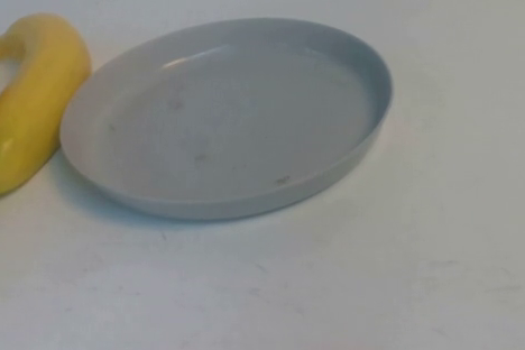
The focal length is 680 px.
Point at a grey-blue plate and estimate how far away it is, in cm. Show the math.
Location: (223, 116)
Edges: (61, 141), (390, 100)
Apparent size = sqrt((390 - 61)^2 + (141 - 100)^2) = 332 px
True size ≈ 19.0 cm
Distance = focal length * true size / apparent size = 680 * 19.0 / 332 = 38.9 cm
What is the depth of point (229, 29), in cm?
47.1
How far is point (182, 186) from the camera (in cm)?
37.0
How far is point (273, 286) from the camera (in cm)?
31.5
